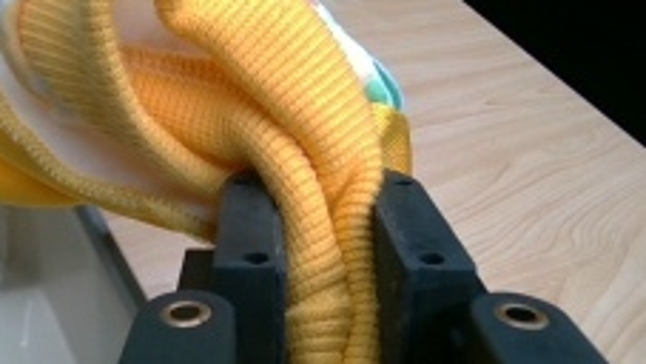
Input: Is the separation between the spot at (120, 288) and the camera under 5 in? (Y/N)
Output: N.
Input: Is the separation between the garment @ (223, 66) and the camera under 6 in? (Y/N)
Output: Y.
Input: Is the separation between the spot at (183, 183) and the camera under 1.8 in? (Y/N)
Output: N.
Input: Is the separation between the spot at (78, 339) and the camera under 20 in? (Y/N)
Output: Y.
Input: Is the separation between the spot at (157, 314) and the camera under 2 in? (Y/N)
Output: N.
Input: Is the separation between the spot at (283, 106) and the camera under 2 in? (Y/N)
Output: N.
